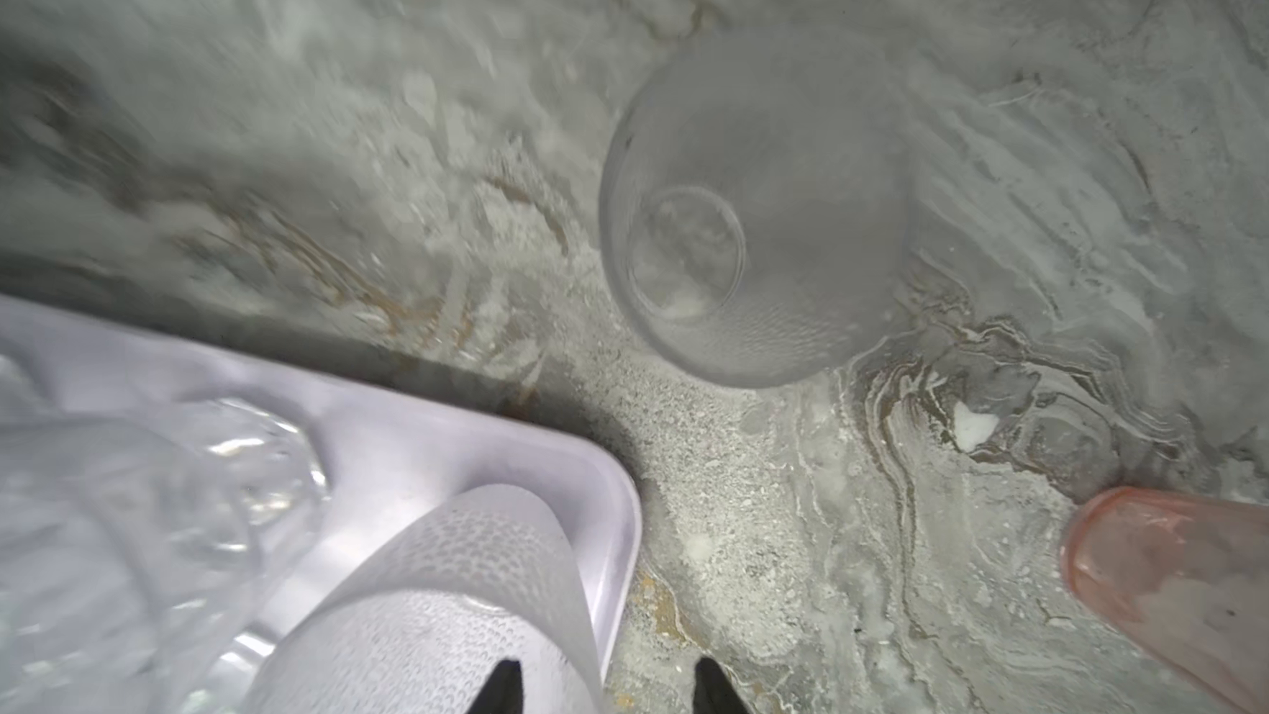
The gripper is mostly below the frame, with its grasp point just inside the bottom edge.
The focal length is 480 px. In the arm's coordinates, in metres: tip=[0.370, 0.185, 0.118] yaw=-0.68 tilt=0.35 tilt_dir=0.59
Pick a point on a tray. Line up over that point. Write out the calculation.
Tray: pixel (403, 449)
Going straight down, the gripper lands at: (587, 515)
Error right in the picture ≈ -0.070 m
Error up in the picture ≈ 0.027 m
Picture right, in the arm's axes = (cos(yaw), sin(yaw)) = (cos(-0.68), sin(-0.68)) = (0.778, -0.629)
Picture up, in the arm's axes = (-sin(yaw), cos(yaw)) = (0.629, 0.778)
Move = error right × picture right + error up × picture up = -0.070 × (0.778, -0.629) + 0.027 × (0.629, 0.778) = (-0.037, 0.065) m
New position = tip + move = (0.370, 0.185) + (-0.037, 0.065) = (0.333, 0.250) m
Length of the move = √((-0.037)² + 0.065²) = 0.075 m
Lined up before the move (within 0.02 m)? 0.075 ≥ 0.02, so no
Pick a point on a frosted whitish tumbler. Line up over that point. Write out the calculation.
Frosted whitish tumbler: pixel (754, 200)
Going straight down, the gripper lands at: (587, 515)
Error right in the picture ≈ 0.066 m
Error up in the picture ≈ 0.116 m
Picture right, in the arm's axes = (cos(yaw), sin(yaw)) = (cos(-0.68), sin(-0.68)) = (0.778, -0.629)
Picture up, in the arm's axes = (-sin(yaw), cos(yaw)) = (0.629, 0.778)
Move = error right × picture right + error up × picture up = 0.066 × (0.778, -0.629) + 0.116 × (0.629, 0.778) = (0.124, 0.049) m
New position = tip + move = (0.370, 0.185) + (0.124, 0.049) = (0.494, 0.234) m
Length of the move = √(0.124² + 0.049²) = 0.133 m
Lined up before the move (within 0.02 m)? 0.133 ≥ 0.02, so no
